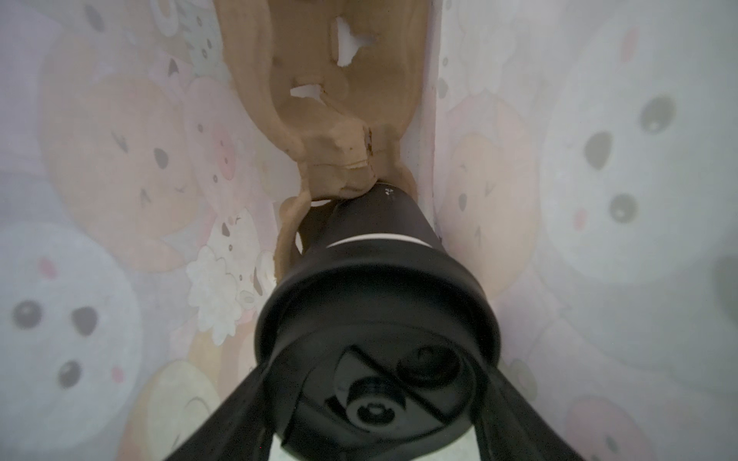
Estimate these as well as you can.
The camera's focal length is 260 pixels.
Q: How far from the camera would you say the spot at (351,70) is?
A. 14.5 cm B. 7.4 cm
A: A
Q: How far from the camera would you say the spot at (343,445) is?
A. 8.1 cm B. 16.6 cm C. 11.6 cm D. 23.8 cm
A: A
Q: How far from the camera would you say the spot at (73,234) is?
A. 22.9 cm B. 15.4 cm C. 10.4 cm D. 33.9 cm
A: C
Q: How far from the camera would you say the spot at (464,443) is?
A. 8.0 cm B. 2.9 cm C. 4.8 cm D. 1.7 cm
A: A
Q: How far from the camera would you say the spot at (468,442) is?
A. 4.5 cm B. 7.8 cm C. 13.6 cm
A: B
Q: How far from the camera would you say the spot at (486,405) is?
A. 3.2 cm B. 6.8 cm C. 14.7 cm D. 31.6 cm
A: B
